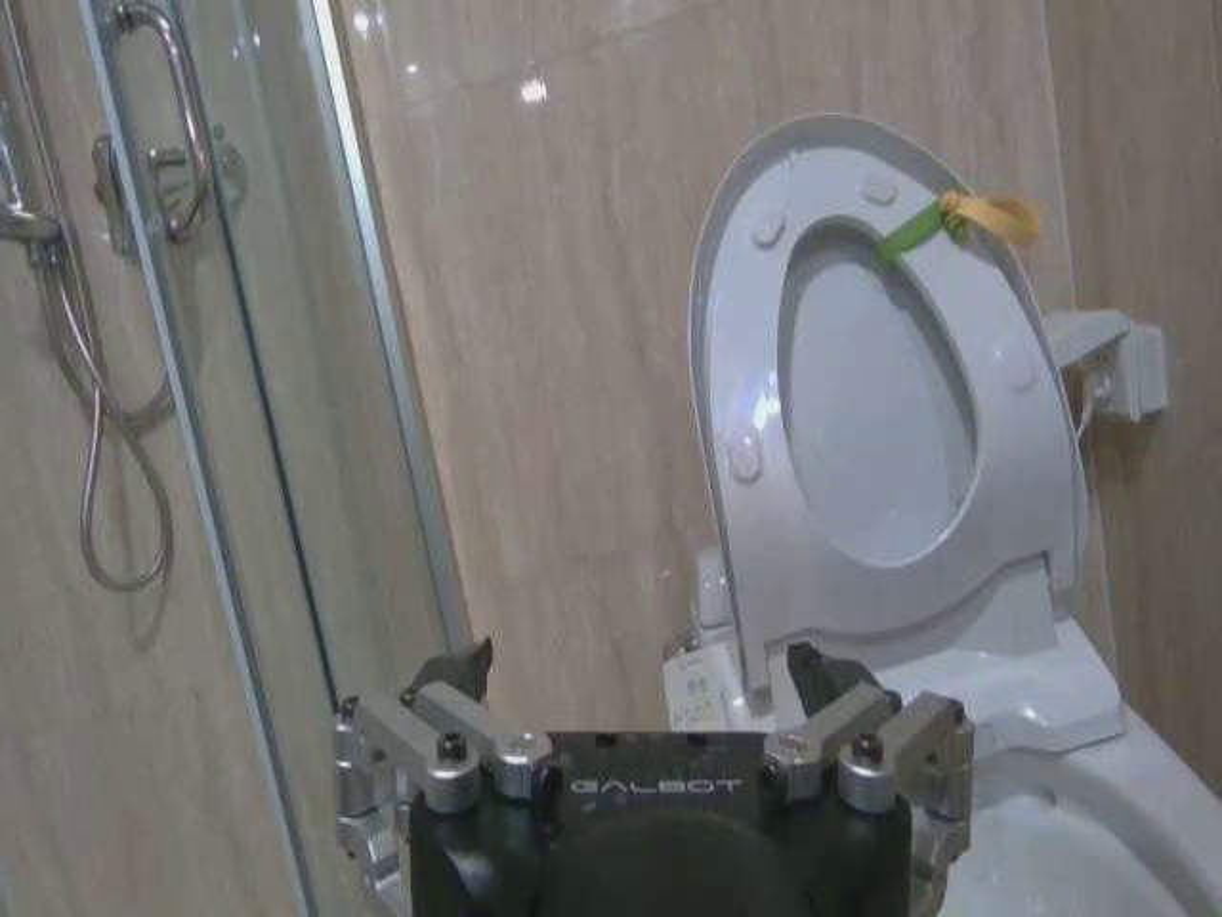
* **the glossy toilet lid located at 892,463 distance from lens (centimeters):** 72
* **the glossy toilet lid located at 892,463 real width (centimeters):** 37
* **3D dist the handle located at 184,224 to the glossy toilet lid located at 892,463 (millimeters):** 761
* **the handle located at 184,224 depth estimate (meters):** 0.58
